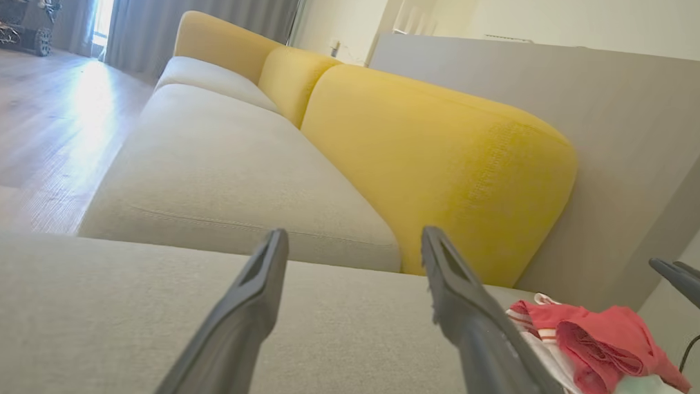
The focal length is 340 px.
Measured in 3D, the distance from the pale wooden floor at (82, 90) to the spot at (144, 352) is two hundred thirty-six centimetres.
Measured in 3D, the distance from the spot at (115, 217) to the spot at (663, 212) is ninety-five centimetres.
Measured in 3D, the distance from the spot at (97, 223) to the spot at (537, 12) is one hundred fifty-three centimetres.
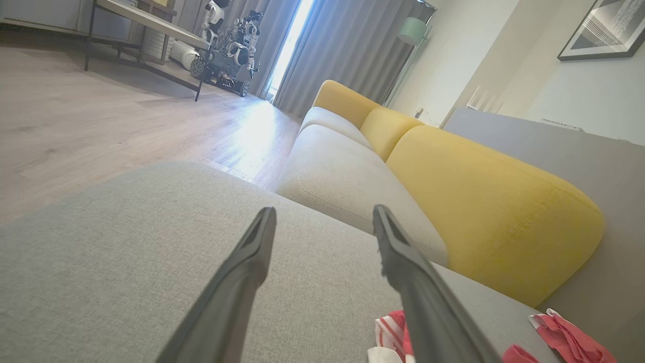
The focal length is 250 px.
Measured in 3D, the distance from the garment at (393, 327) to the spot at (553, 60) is two hundred two centimetres.
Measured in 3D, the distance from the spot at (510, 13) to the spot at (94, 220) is two hundred thirty-five centimetres.
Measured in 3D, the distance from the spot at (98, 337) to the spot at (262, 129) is two hundred eighteen centimetres.
